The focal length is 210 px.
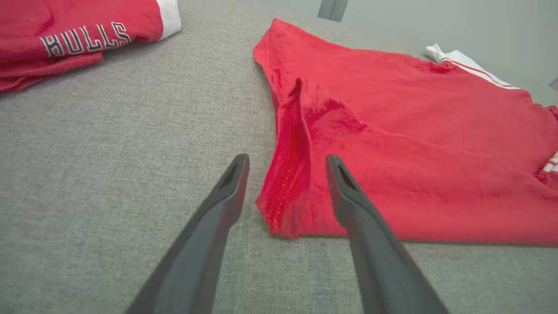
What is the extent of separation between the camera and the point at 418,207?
14.7 centimetres

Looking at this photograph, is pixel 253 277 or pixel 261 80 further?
pixel 261 80

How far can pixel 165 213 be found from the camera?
12.0 centimetres

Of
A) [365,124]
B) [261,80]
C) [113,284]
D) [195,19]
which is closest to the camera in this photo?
[113,284]

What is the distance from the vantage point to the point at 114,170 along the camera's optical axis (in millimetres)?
127

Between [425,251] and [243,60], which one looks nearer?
[425,251]

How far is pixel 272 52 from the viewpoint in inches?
8.45

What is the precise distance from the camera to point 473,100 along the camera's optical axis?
0.803 ft

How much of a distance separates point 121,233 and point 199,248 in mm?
77

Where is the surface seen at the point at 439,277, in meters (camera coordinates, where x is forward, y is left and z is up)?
(0.129, -0.102, -0.080)

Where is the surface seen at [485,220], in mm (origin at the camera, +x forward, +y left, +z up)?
(152, -156, -53)

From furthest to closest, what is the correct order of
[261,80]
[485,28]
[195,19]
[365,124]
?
1. [485,28]
2. [195,19]
3. [261,80]
4. [365,124]

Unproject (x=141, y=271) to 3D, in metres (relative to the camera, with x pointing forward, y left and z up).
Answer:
(0.105, 0.069, -0.061)

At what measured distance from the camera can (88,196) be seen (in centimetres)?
11.7

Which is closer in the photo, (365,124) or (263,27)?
(365,124)

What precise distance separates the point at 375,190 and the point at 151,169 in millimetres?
149

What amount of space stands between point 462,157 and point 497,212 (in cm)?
4.9

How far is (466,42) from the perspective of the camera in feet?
2.239

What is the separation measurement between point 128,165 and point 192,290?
10.5 centimetres

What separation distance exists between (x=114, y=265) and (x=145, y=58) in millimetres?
171

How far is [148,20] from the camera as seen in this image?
0.615ft

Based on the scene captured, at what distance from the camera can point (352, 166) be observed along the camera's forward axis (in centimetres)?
15.3

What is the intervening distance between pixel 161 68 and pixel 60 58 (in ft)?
0.233
